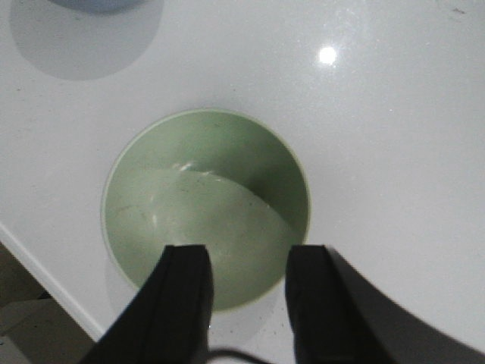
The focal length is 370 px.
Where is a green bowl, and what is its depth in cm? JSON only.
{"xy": [206, 177], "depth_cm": 28.2}
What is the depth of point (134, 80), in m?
0.319
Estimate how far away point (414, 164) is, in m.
0.299
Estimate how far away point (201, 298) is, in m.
0.091
